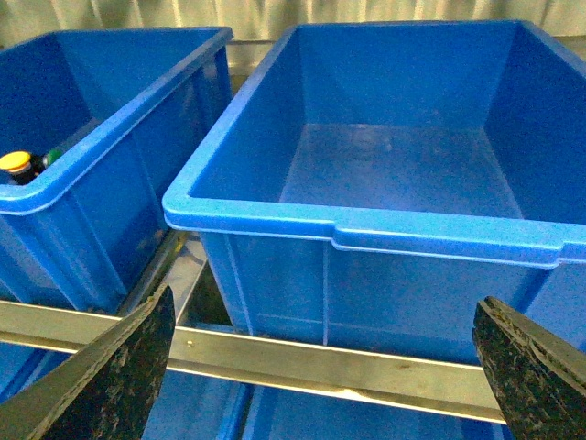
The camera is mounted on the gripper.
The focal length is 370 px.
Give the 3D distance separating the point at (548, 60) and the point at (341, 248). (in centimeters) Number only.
42.3
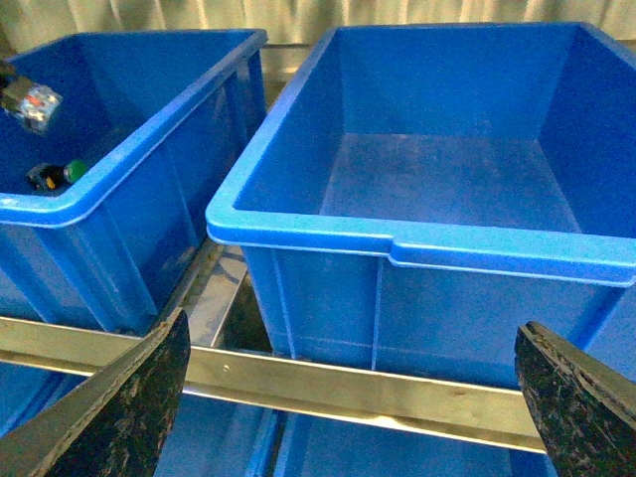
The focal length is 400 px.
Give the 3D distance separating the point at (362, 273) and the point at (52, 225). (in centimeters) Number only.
20.8
